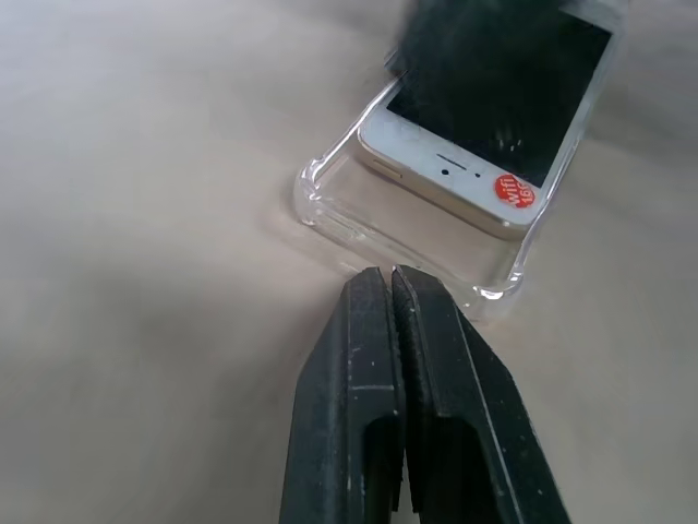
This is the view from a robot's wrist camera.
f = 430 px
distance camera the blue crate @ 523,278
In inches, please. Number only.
not in view
